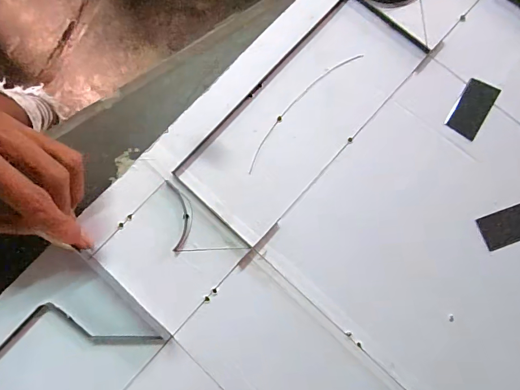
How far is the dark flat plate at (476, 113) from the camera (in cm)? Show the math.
Edge pixels: (486, 82), (457, 133)
Real size ≈ 4.3 cm
Size in the image = √((486 - 457)² + (133 - 82)²) = 59 px
Focal length ≈ 340 px
Distance = focal length · real size / size in the image = 340 · 4.3 / 59 = 24.8 cm
